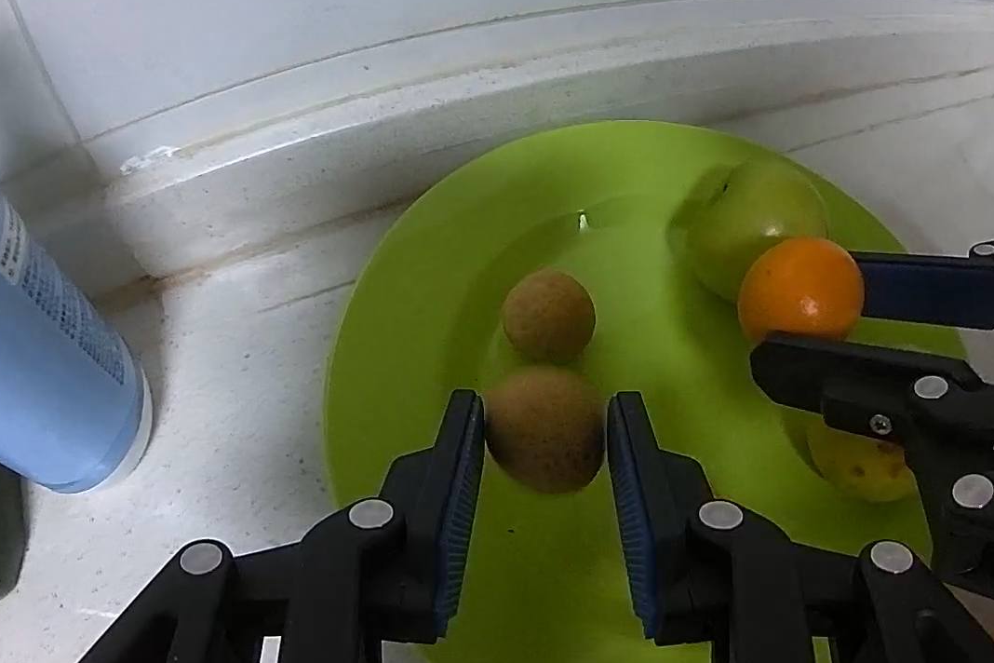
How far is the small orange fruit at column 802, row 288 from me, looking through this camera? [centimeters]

Estimated at 13 centimeters.

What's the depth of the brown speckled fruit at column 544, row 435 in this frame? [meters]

Around 0.11 meters.

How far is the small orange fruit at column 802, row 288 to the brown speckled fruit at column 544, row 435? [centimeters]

About 7 centimeters, straight-line.

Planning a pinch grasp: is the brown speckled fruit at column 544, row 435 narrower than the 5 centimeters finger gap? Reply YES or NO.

YES

